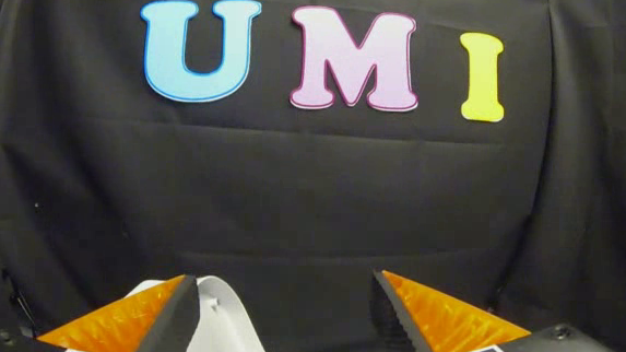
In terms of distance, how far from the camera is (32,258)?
0.90m

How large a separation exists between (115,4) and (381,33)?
0.82 m

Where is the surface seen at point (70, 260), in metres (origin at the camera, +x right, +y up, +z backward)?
(-0.767, -0.345, -0.938)

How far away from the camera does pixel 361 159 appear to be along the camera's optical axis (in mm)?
990

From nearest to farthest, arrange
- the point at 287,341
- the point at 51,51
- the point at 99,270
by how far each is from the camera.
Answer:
the point at 51,51
the point at 99,270
the point at 287,341

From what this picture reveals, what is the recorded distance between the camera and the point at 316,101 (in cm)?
95.5

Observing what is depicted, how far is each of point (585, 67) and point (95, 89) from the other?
164.8cm

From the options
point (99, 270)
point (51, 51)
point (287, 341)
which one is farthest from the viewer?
point (287, 341)

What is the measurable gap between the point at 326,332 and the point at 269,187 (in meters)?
0.60

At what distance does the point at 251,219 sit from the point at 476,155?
2.413 ft

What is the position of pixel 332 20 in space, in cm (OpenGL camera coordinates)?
(6.3, 51.6, -95.1)

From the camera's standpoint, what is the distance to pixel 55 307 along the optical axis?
3.157 ft

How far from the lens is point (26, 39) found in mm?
776

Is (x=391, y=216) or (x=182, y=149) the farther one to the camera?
(x=391, y=216)

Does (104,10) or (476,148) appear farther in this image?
(476,148)

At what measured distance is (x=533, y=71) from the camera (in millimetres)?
1109

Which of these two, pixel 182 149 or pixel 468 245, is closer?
pixel 182 149

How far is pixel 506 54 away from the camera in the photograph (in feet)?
3.53

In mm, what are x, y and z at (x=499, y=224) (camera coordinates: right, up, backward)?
(665, -217, -1152)

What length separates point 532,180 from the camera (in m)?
1.16

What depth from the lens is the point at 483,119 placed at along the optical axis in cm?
107.6

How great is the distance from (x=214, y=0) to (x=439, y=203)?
3.189 ft

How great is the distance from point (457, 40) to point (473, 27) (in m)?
0.10
